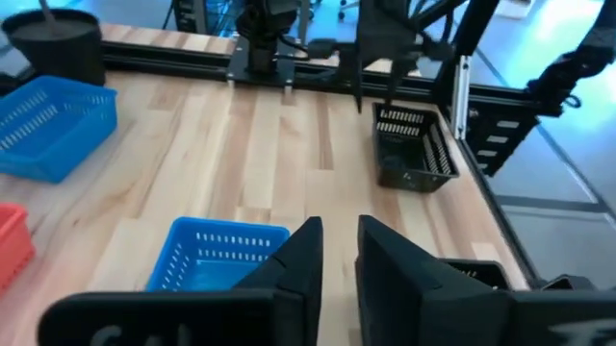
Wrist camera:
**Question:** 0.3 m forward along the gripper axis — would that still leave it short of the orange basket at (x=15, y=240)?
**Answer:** No

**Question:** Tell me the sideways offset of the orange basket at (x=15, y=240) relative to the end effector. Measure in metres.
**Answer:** 0.288 m to the left

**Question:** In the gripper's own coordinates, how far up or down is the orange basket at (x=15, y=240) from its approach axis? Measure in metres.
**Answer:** 0.101 m down

